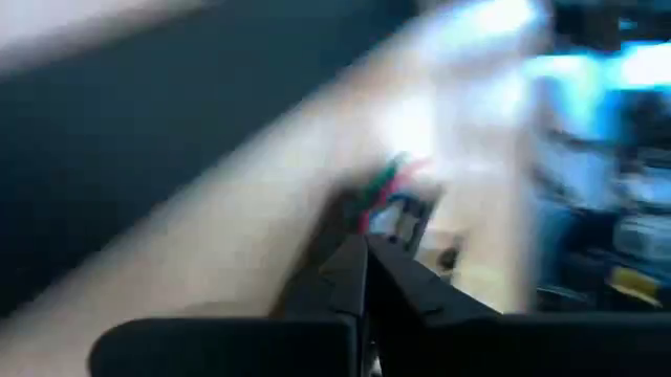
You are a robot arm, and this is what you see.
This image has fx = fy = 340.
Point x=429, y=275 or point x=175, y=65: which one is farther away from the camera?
Point x=175, y=65.

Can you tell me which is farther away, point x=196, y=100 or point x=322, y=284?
Point x=196, y=100.

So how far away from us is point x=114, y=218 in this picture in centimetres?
10.8 centimeters.

